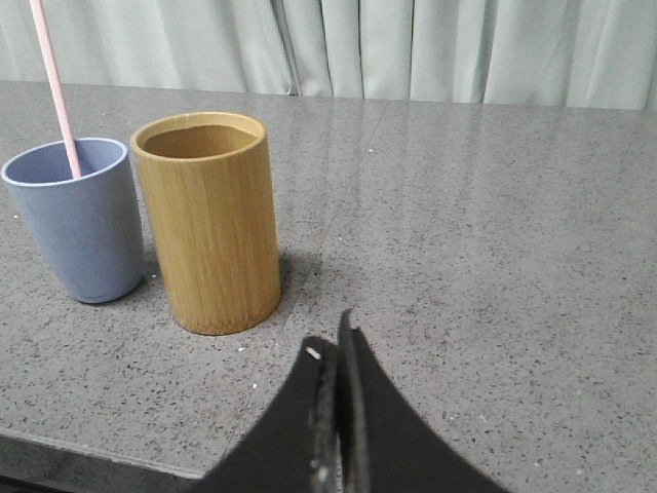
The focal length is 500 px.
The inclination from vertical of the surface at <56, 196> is 3°.
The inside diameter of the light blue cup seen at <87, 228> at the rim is 7.5 cm.
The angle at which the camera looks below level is 33°.
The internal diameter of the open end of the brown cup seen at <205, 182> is 7.7 cm.
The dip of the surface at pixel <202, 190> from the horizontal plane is 89°.
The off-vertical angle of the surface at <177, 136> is 6°.
